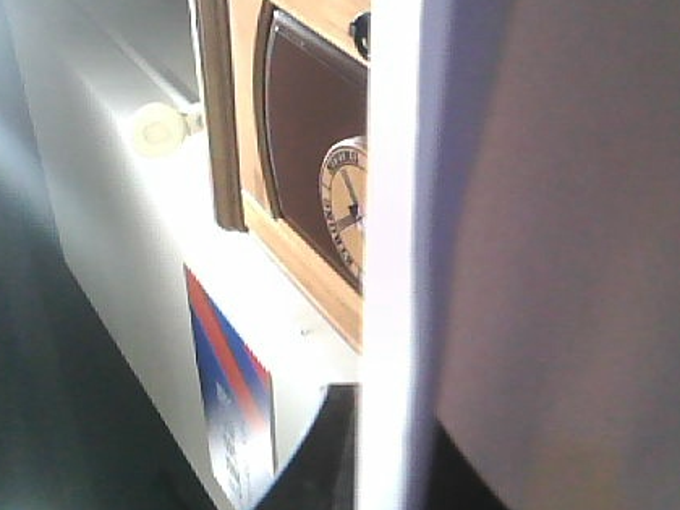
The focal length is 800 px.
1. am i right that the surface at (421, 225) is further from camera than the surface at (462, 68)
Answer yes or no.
No.
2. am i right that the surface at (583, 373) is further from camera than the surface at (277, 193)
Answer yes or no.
No.
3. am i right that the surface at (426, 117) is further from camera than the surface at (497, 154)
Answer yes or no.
No.
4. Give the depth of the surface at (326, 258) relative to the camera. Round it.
~38in.
